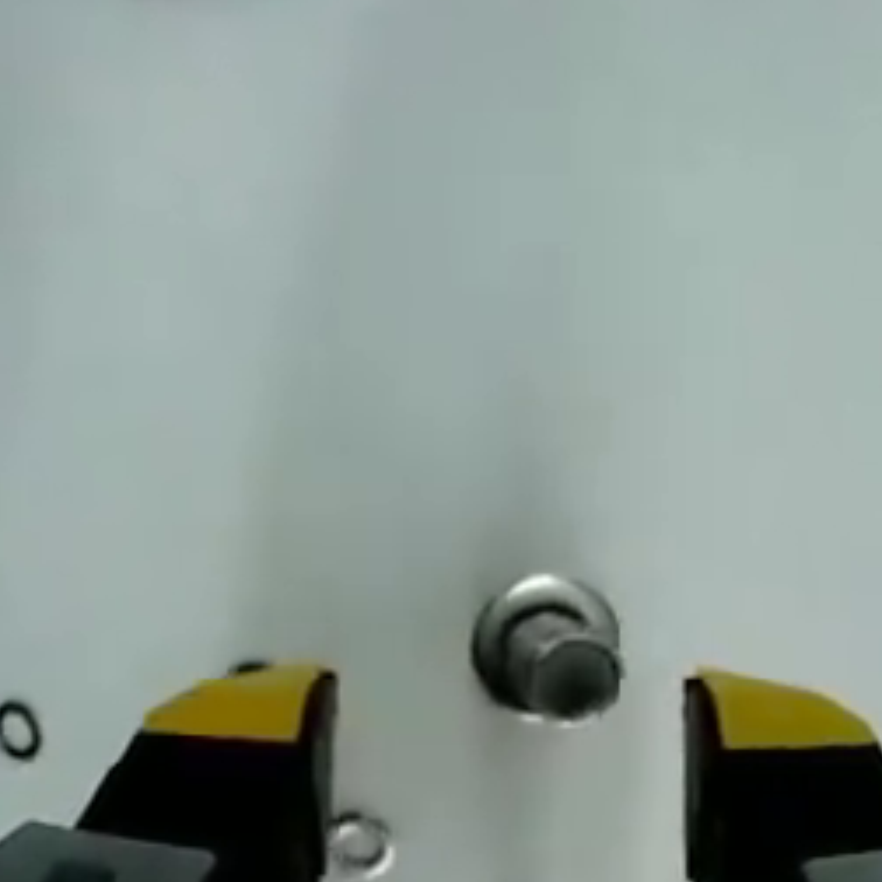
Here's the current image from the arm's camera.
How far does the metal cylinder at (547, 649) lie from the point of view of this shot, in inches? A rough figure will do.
5 in

